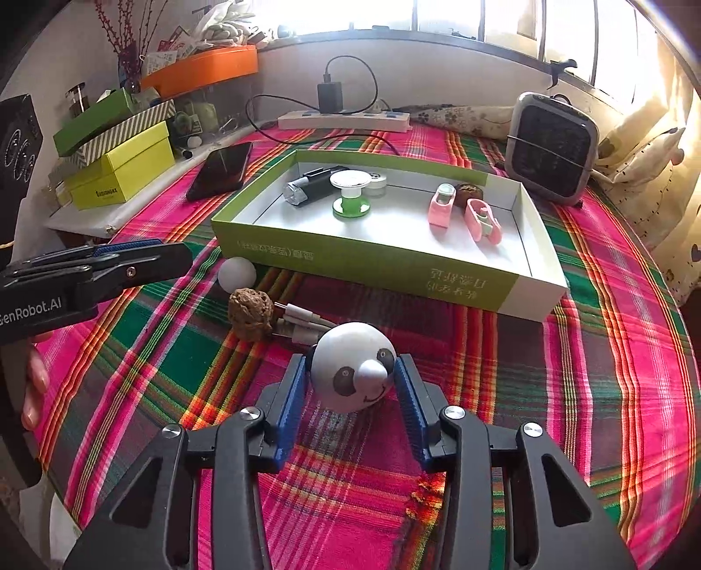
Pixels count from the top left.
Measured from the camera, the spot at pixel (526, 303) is 6 inches away.
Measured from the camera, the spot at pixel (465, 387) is 5 inches away.
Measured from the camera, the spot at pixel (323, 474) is 4 inches away.
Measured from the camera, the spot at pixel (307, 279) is 7 inches away.
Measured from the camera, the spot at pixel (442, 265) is 6 inches away.
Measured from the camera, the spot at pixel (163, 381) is 5 inches away.
